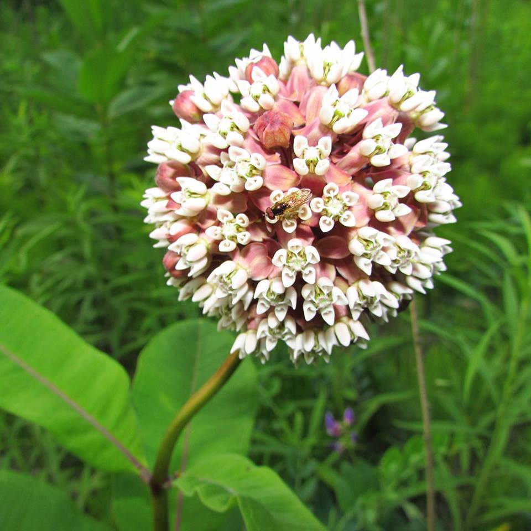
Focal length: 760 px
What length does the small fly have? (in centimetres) Estimated 1.0 cm.
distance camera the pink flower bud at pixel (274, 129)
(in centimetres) That's 15.8 cm.
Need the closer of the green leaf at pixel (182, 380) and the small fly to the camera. Going with the small fly.
